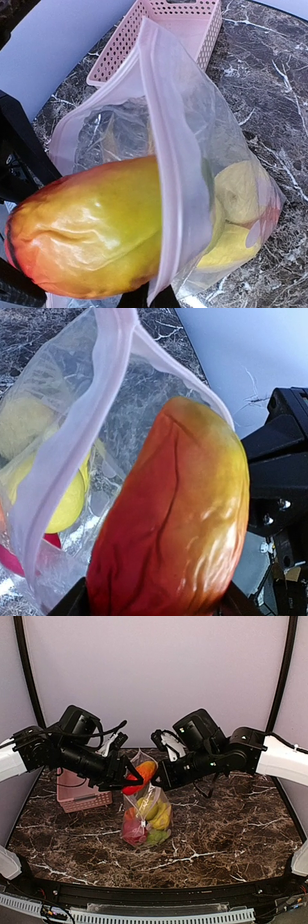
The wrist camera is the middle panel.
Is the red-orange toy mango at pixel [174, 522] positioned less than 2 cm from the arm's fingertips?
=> no
